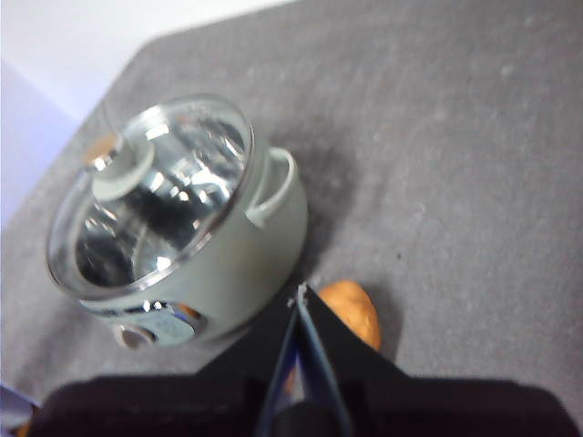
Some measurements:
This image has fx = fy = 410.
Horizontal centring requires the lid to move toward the right.
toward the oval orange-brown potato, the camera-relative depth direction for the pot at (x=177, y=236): closer
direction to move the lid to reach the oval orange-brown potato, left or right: right
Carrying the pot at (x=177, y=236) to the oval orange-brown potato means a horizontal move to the right in the frame.
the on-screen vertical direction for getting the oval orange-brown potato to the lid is up
